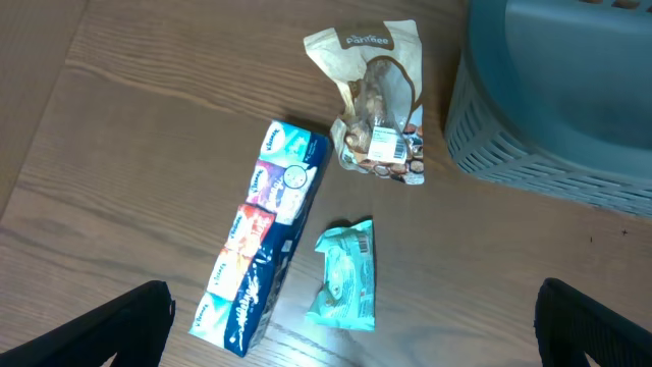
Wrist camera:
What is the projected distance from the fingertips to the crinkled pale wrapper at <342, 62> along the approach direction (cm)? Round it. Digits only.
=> 36
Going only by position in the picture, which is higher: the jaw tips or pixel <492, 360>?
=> the jaw tips
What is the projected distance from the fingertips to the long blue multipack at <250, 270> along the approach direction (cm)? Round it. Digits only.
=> 22
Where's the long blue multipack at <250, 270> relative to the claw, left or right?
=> left
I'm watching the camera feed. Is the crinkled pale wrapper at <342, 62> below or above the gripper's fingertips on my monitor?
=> above
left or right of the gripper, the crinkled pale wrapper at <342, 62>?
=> right
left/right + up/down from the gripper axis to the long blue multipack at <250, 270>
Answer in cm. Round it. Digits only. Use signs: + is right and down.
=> (-9, 18)
